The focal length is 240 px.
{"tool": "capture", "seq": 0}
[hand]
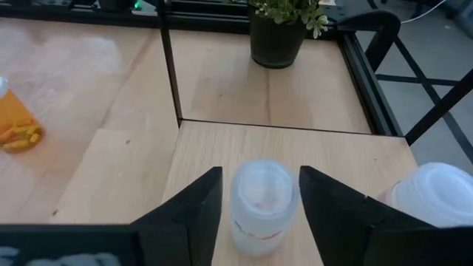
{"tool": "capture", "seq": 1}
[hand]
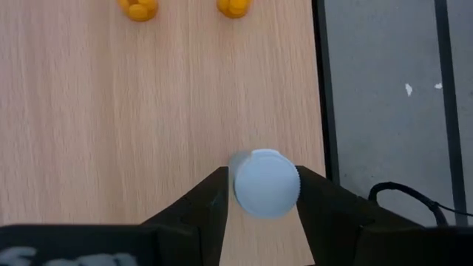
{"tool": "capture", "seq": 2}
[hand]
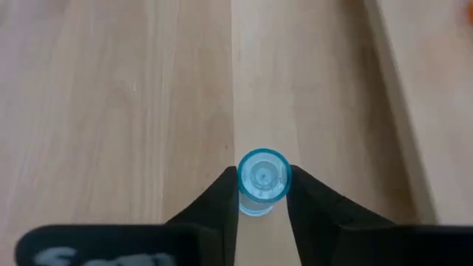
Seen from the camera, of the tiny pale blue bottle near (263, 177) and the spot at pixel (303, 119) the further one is the spot at pixel (303, 119).
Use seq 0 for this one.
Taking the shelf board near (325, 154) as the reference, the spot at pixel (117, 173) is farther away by 3.1 cm.
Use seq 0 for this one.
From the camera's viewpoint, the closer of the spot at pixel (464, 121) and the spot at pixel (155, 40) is the spot at pixel (155, 40).
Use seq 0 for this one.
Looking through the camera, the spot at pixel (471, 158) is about 130.2 cm away.
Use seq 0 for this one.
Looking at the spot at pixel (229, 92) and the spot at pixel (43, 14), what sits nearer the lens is the spot at pixel (229, 92).
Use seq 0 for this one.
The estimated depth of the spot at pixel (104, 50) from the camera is 34.4 cm.
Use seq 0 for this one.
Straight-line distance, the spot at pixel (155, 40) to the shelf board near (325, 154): 30.7 cm.
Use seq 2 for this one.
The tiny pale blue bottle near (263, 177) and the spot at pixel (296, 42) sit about 14.9 cm from each other.
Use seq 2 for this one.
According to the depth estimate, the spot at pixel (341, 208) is 6.6 cm from the camera.
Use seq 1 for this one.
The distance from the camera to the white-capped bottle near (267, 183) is 9.9 cm.
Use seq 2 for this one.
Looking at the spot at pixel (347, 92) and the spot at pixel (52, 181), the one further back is the spot at pixel (347, 92).
